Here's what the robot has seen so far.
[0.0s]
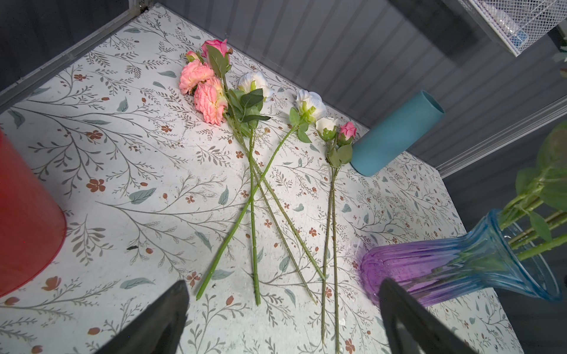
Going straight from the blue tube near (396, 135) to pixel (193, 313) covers 49.0 cm.
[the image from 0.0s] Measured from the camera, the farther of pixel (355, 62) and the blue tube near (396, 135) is pixel (355, 62).
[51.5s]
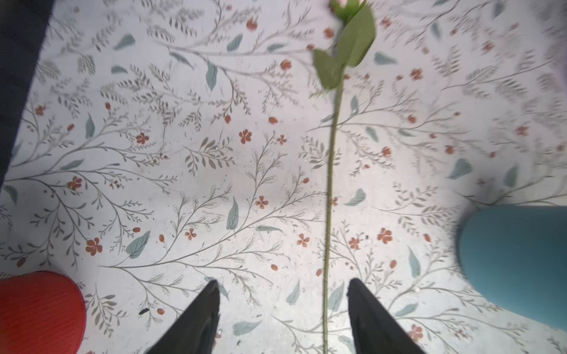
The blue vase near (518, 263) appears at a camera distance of 16.7 cm.
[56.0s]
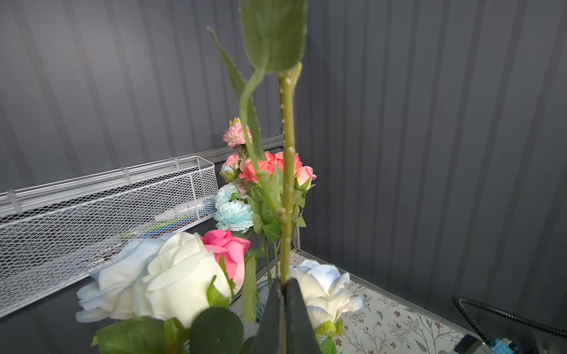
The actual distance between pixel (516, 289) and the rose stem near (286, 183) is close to 71.5 cm.
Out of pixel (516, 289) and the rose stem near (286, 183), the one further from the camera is pixel (516, 289).
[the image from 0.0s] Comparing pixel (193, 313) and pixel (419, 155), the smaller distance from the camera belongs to pixel (193, 313).
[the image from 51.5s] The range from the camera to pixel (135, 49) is 26.7 cm.
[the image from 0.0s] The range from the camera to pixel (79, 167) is 25.2 cm.
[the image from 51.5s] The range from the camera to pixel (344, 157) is 24.2 cm.
